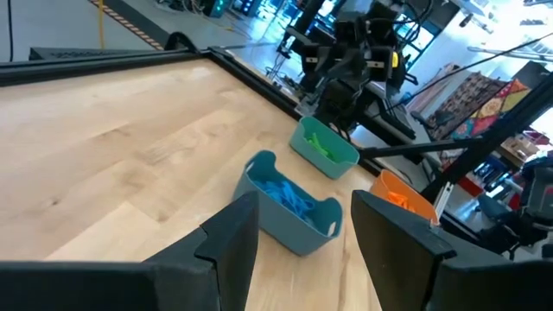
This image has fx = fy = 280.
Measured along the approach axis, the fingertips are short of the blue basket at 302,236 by 21 cm.
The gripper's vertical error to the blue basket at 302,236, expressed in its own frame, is 16 cm down.
